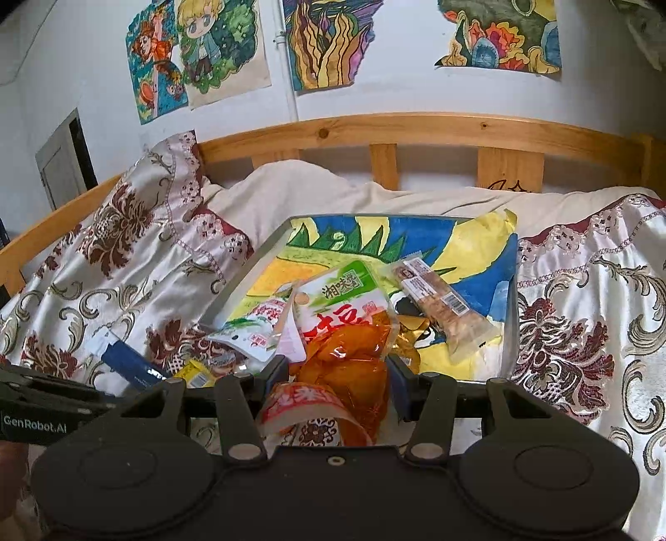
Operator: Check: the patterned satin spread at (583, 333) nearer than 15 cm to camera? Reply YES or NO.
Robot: NO
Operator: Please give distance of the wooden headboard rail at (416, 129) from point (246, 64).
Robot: roughly 41.4 cm
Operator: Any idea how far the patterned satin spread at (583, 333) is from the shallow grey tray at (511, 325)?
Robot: roughly 7.9 cm
